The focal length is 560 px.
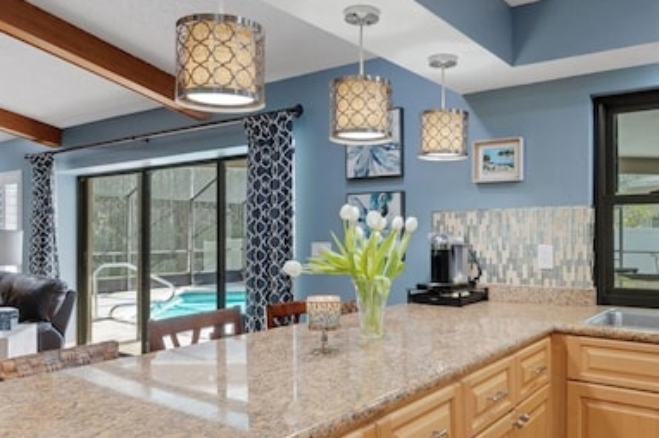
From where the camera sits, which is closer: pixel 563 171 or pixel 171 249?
pixel 563 171

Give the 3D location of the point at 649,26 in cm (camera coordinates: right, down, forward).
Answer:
(133, -80, 225)

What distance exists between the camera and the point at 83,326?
6344mm

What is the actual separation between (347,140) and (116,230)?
4.80 m

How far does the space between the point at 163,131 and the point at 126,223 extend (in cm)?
156

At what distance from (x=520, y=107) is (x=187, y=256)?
3545 mm

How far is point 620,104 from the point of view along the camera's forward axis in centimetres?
275

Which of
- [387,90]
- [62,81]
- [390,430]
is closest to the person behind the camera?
[390,430]

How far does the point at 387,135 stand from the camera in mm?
1948

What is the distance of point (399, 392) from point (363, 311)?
0.67 meters

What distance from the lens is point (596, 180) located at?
275 cm

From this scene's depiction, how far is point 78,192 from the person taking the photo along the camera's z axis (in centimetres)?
647

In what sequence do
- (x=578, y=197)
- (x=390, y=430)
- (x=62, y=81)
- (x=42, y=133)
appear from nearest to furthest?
(x=390, y=430)
(x=578, y=197)
(x=62, y=81)
(x=42, y=133)

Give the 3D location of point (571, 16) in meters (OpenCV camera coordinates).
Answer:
(1.09, -0.91, 2.46)

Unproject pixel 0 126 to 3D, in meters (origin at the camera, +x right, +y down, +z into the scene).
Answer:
(-3.19, -0.89, 5.73)

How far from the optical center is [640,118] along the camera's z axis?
2.75 meters

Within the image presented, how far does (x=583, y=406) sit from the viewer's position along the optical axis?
6.99 ft

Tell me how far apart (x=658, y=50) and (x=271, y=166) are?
2340mm

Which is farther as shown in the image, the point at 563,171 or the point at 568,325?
the point at 563,171

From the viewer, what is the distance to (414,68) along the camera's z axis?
2.67 meters

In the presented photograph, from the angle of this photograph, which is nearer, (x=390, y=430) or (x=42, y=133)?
(x=390, y=430)

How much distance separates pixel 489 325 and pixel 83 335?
5.40 meters

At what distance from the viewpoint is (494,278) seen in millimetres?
2969
